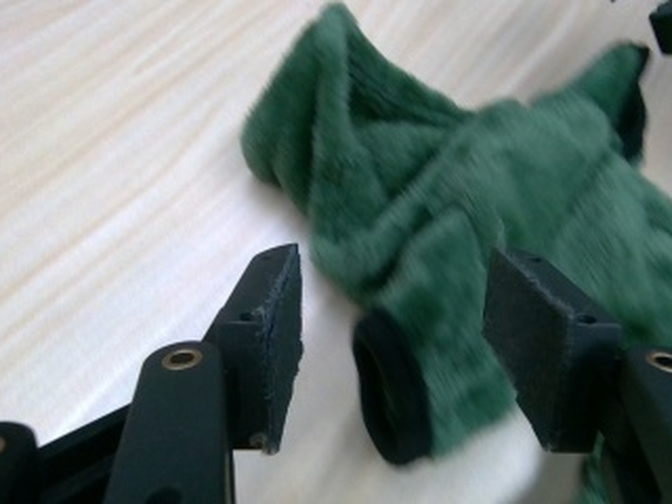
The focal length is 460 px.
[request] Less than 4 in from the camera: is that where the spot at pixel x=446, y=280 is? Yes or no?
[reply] no
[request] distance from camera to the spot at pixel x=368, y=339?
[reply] 14.5 cm
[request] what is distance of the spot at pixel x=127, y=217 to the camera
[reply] 19.9 cm
